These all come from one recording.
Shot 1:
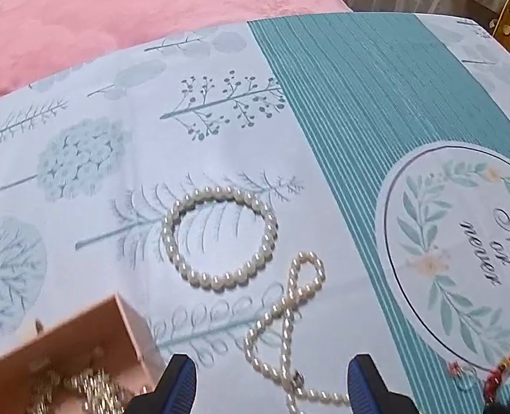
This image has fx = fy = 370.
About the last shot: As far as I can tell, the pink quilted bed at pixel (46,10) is seven hundred thirty-nine millimetres from the camera.
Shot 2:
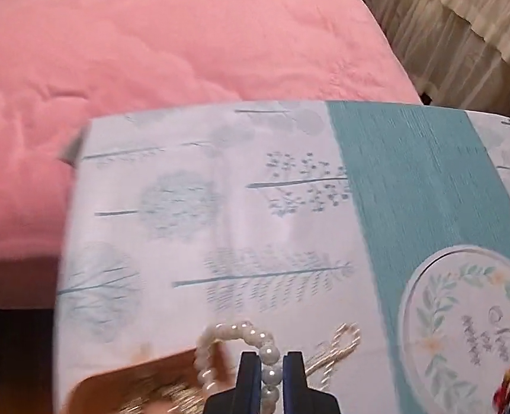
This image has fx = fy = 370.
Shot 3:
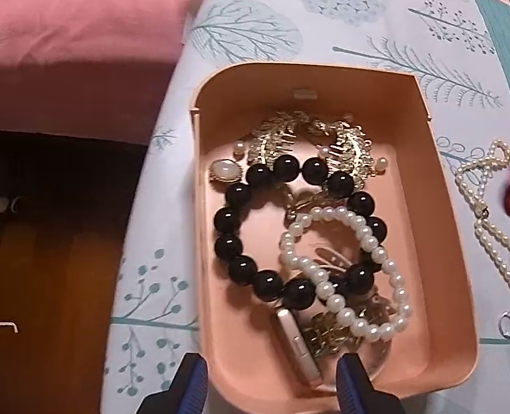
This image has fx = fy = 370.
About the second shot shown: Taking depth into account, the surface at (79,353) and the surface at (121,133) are two hundred fifty-seven millimetres apart.
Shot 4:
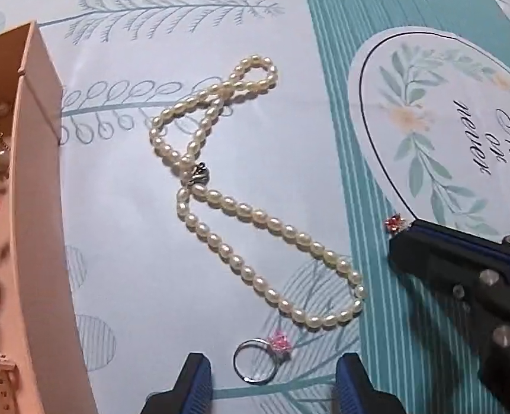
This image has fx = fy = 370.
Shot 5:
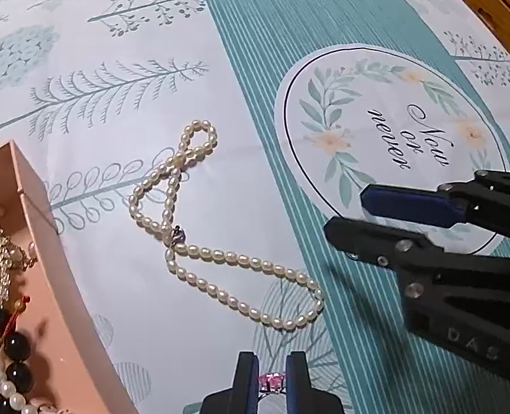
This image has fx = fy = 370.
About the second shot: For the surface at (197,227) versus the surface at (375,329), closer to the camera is the surface at (375,329).
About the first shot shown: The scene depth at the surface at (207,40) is three hundred sixty-one millimetres.
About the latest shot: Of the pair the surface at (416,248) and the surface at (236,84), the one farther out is the surface at (236,84).
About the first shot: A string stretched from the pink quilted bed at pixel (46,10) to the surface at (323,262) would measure nine hundred sixty-seven millimetres.
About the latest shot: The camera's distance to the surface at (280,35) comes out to two hundred eighty-three millimetres.
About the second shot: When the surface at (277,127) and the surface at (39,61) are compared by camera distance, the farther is the surface at (39,61).
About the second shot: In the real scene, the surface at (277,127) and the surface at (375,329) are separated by two hundred fifty-three millimetres, point to point.
